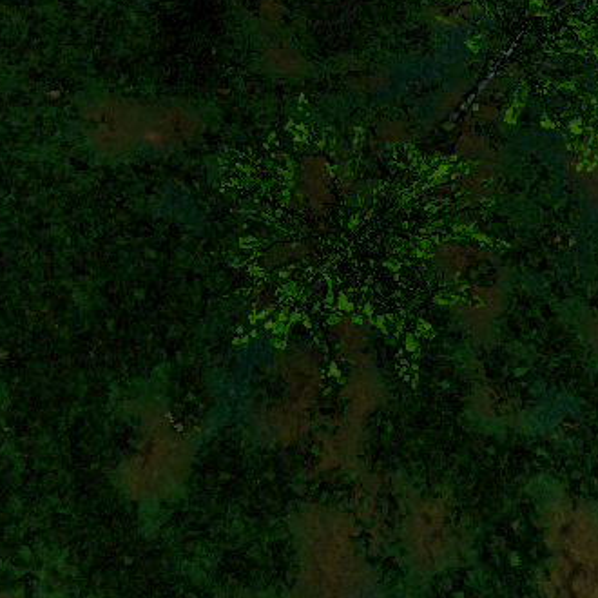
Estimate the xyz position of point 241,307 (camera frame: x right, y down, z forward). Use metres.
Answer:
(-1.13, 0.06, 11.98)

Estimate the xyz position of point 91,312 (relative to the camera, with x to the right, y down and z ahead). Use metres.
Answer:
(-3.84, 0.14, 11.14)

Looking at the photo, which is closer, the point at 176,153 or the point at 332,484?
the point at 332,484

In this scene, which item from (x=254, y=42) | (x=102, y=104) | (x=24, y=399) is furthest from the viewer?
(x=254, y=42)

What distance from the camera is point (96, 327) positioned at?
10933mm

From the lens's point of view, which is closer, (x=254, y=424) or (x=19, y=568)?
(x=19, y=568)

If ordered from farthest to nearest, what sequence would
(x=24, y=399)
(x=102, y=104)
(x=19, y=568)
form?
1. (x=102, y=104)
2. (x=24, y=399)
3. (x=19, y=568)

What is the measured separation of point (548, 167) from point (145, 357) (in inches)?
456

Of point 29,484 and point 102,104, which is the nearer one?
point 29,484

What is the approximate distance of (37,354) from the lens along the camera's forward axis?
1062 cm

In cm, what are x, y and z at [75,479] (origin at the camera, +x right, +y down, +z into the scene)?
(-360, 277, 1022)

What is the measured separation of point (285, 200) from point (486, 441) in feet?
22.4

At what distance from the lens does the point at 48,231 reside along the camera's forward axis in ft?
36.9

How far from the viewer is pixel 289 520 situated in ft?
36.3

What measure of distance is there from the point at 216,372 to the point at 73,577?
370cm

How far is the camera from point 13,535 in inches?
383

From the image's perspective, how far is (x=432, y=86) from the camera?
15748mm

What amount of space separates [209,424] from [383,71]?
35.5ft

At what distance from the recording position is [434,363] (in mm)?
12666

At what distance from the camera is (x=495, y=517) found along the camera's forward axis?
12.1 m

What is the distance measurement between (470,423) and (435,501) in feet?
5.61

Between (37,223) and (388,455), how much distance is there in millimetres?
8101

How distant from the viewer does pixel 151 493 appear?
10.5 metres
